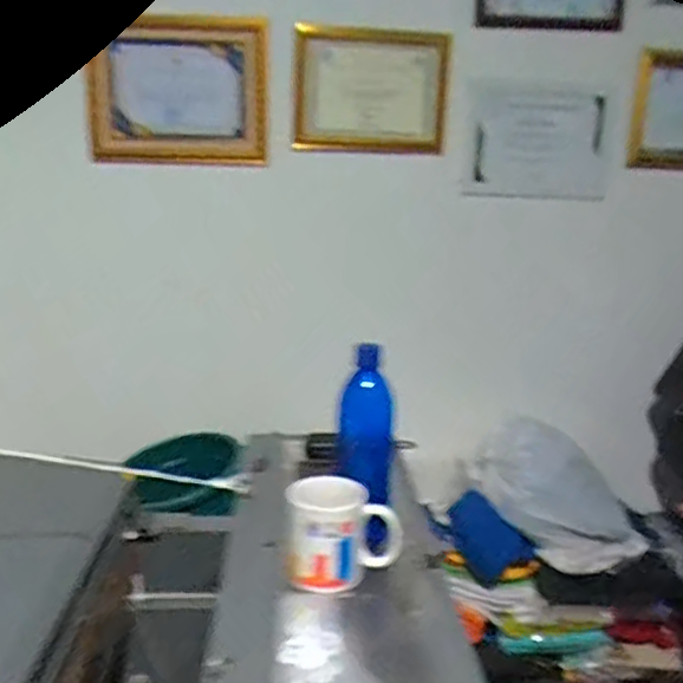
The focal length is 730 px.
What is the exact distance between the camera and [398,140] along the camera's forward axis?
5.113 feet

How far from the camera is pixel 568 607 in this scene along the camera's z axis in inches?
66.26

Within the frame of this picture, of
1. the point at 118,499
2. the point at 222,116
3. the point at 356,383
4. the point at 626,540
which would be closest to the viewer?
the point at 356,383

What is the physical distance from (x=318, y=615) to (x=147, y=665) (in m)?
0.620

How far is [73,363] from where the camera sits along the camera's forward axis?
177.9 centimetres

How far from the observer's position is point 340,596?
736 mm

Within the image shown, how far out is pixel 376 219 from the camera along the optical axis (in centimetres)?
180.6

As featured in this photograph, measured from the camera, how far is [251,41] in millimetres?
1394

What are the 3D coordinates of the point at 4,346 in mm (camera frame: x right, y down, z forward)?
(-781, 12, 1679)

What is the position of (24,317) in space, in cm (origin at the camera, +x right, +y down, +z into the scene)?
(-74.5, -5.7, 170.3)

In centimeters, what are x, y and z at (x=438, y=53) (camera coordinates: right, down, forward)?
(19.2, -56.6, 142.6)

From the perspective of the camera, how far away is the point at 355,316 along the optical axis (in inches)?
79.48

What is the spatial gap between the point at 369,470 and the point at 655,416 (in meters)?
1.301

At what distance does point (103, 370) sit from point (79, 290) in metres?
0.208

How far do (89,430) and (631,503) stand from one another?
59.34 inches

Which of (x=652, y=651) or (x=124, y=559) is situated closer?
(x=124, y=559)

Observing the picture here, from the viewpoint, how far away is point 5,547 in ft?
2.906

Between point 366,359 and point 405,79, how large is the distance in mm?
858

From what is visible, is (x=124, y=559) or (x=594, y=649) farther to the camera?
(x=594, y=649)

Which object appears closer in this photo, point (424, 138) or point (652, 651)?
point (424, 138)

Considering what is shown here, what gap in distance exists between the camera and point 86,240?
173.1 centimetres

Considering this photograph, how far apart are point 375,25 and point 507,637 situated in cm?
136.8

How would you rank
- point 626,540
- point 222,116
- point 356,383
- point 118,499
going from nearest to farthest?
1. point 356,383
2. point 118,499
3. point 222,116
4. point 626,540
